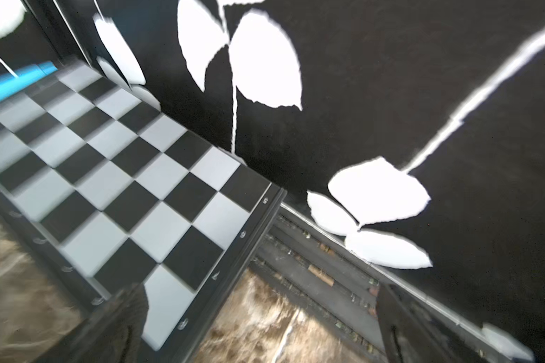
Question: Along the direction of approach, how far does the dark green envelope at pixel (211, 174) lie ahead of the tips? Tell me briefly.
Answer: I don't see the dark green envelope anywhere in the frame.

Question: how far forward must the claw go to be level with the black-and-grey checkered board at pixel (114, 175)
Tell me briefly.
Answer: Approx. 15.0 cm.

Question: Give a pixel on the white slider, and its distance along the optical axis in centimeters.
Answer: I can't tell, because I don't see any white slider.

